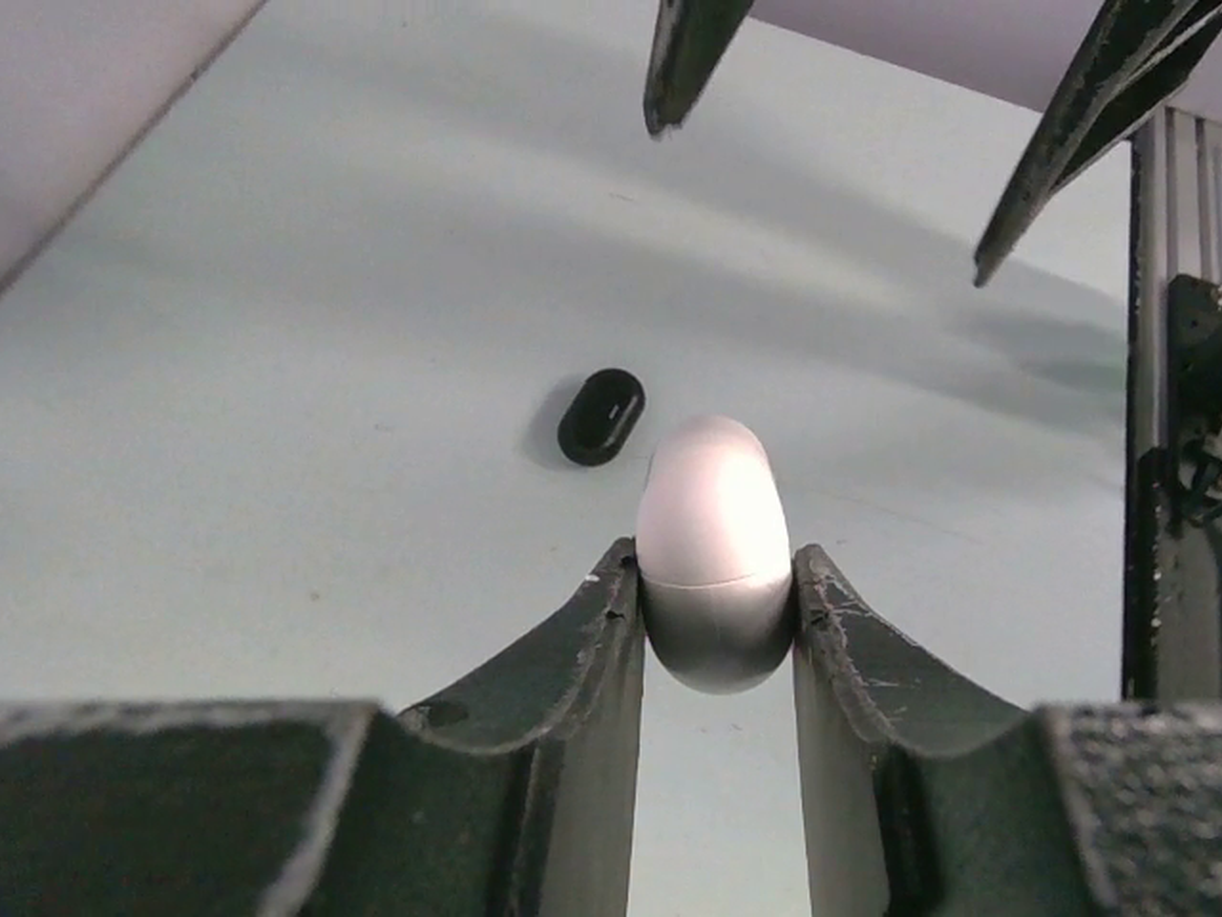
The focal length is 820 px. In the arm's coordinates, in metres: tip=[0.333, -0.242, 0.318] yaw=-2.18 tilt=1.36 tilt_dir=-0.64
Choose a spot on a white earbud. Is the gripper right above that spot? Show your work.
White earbud: pixel (709, 533)
Where the gripper would land: (726, 565)
Gap right in the picture: about -0.006 m
Gap up in the picture: about -0.007 m (as if seen from straight overhead; perspective puts the point's pixel above the landing spot)
Picture right, in the arm's axes = (cos(yaw), sin(yaw)) = (cos(-2.18), sin(-2.18)) = (-0.572, -0.820)
Picture up, in the arm's axes = (-sin(yaw), cos(yaw)) = (0.820, -0.572)
Move = gap right * picture right + gap up * picture up = -0.006 * (-0.572, -0.820) + (-0.007) * (0.820, -0.572) = (-0.002, 0.009) m
Goal = tip + move = (0.333, -0.242) + (-0.002, 0.009) = (0.331, -0.233) m
Length of the move = sqrt((-0.002)^2 + 0.009^2) = 0.009 m
Lined up (within 0.02 m)? 0.009 < 0.02, so yes
